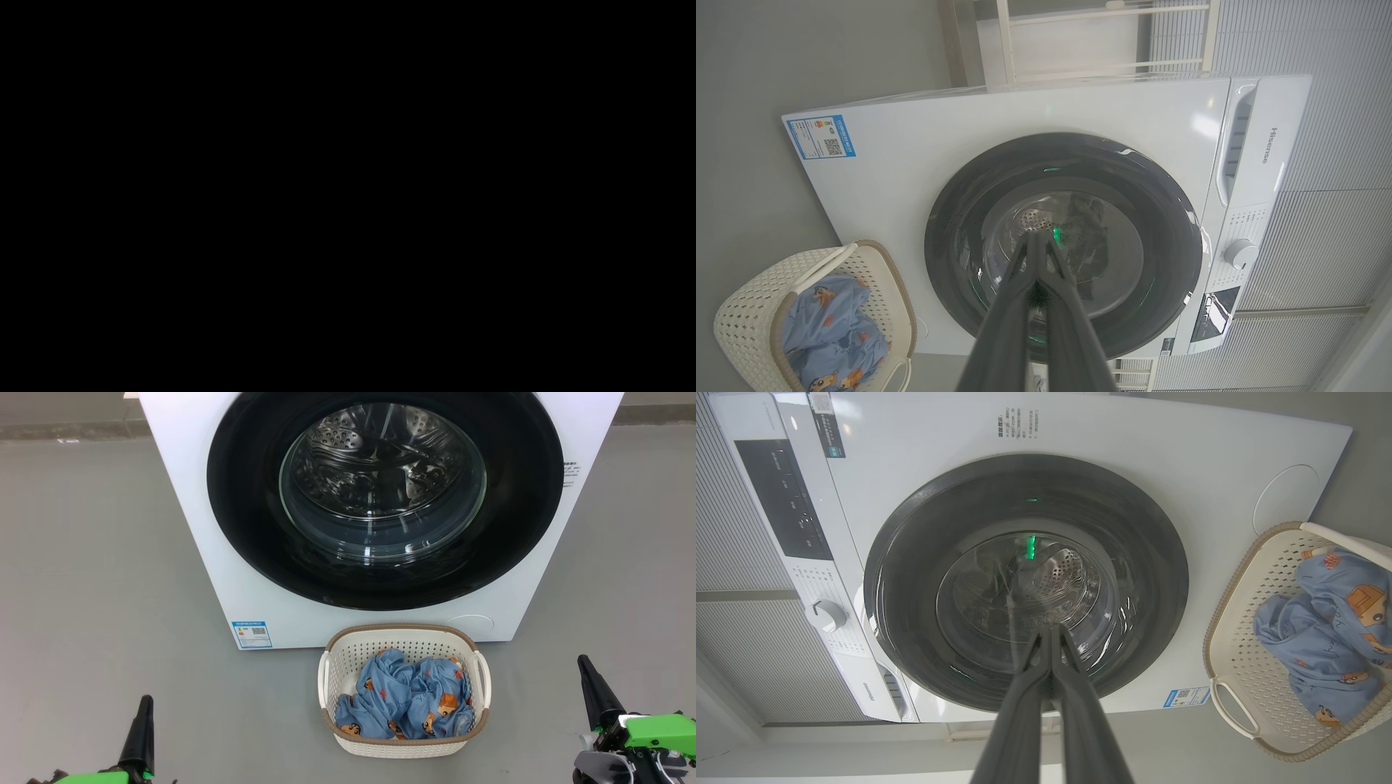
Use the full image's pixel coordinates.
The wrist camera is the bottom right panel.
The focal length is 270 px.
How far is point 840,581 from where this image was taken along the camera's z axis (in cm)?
39.0

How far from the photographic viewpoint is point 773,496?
324 mm

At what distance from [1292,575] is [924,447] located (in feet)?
1.836

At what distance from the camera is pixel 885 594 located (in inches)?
13.78

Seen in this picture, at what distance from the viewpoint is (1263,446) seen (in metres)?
0.340

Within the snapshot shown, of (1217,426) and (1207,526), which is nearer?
(1217,426)

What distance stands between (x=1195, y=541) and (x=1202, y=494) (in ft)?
0.219

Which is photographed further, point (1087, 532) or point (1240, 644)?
point (1240, 644)

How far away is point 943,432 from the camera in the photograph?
30.6 centimetres

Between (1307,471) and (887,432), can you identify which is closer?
(887,432)

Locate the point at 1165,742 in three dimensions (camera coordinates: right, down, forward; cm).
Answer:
(40.7, 44.4, 87.9)

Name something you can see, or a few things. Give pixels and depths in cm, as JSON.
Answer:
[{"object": "door", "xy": [913, 555], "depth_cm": 33.6}, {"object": "basket", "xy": [1245, 621], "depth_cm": 46.2}, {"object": "knob", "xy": [825, 615], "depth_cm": 40.3}]

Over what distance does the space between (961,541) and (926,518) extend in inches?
2.13

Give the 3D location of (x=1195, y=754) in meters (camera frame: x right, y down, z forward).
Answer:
(0.424, 0.402, 0.728)

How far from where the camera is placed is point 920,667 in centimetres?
44.3

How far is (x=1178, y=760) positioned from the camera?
0.809 meters

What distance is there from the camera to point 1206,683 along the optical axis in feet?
1.955

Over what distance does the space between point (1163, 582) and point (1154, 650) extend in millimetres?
141
